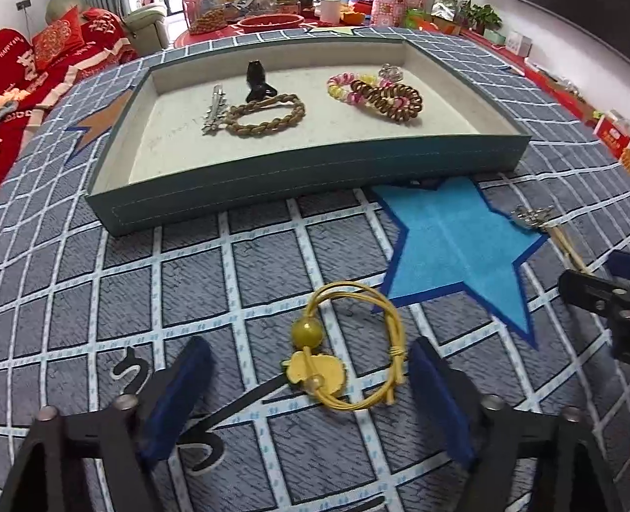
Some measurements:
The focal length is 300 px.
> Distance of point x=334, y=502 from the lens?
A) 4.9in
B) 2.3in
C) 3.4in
C)
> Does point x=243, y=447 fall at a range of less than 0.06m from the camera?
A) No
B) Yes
A)
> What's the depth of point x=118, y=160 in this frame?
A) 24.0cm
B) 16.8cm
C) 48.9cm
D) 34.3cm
B)
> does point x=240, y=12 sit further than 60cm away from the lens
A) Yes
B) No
A)
